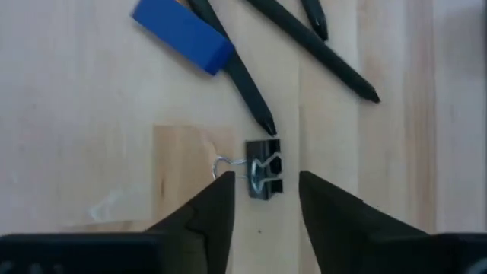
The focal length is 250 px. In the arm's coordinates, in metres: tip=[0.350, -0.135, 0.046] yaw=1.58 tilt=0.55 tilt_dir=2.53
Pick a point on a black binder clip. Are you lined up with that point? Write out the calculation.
Black binder clip: pixel (263, 168)
Spot straight below the gripper: (239, 176)
Offset right in the image ≈ 0.011 m
Offset up in the image ≈ 0.005 m
Image right, in the arm's axes = (cos(yaw), sin(yaw)) = (cos(1.58), sin(1.58)) = (-0.009, 1.000)
Image up, in the arm's axes = (-sin(yaw), cos(yaw)) = (-1.000, -0.009)
Move = offset right · image right + offset up · image up = 0.011 · (-0.009, 1.000) + 0.005 · (-1.000, -0.009) = (-0.005, 0.011) m
Target = tip + move = (0.350, -0.135) + (-0.005, 0.011) = (0.345, -0.124) m
Length of the move = √((-0.005)² + 0.011²) = 0.012 m
Lined up (within 0.02 m)? 0.012 < 0.02, so yes
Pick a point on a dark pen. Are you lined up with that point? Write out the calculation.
Dark pen: pixel (236, 73)
Spot straight below the gripper: (239, 176)
Offset right in the image ≈ -0.004 m
Offset up in the image ≈ 0.060 m
Image right, in the arm's axes = (cos(yaw), sin(yaw)) = (cos(1.58), sin(1.58)) = (-0.009, 1.000)
Image up, in the arm's axes = (-sin(yaw), cos(yaw)) = (-1.000, -0.009)
Move = offset right · image right + offset up · image up = -0.004 · (-0.009, 1.000) + 0.060 · (-1.000, -0.009) = (-0.060, -0.005) m
Target = tip + move = (0.350, -0.135) + (-0.060, -0.005) = (0.290, -0.140) m
Length of the move = √((-0.060)² + (-0.005)²) = 0.060 m
Lined up (within 0.02 m)? 0.060 ≥ 0.02, so no
